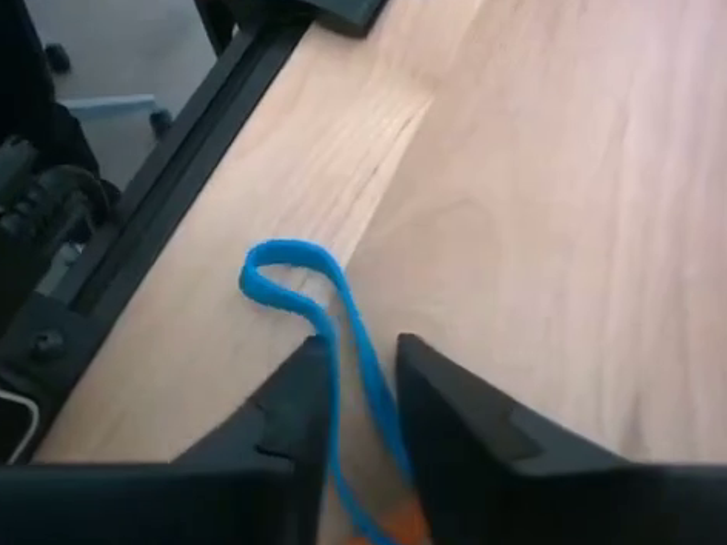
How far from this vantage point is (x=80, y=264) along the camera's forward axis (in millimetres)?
106

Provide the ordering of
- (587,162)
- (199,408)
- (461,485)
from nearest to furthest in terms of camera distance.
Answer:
(461,485) < (199,408) < (587,162)

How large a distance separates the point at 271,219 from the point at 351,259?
0.81 inches

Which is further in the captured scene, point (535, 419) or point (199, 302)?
point (199, 302)

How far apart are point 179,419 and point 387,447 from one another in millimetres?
41

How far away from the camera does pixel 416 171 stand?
0.12 metres

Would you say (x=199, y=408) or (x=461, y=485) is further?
(x=199, y=408)

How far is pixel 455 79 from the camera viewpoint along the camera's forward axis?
126 mm

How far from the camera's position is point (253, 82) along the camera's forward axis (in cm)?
12.6

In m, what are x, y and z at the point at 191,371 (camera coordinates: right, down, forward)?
(-0.036, 0.021, 0.100)

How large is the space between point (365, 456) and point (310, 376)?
0.071ft

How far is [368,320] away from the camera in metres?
0.10

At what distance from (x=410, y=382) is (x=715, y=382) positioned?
0.06 meters

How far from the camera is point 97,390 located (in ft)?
0.32

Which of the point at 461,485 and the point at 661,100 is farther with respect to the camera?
the point at 661,100

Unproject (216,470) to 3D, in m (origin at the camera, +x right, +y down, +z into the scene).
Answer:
(-0.010, 0.014, 0.034)

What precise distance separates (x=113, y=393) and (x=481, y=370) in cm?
7.5

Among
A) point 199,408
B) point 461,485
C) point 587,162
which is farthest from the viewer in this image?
point 587,162

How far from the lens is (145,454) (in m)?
0.09

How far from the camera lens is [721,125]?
0.12 meters

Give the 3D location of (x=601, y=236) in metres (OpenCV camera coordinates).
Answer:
(0.051, -0.008, 0.111)

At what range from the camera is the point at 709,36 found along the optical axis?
0.427ft

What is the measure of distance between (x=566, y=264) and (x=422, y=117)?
4.7 cm
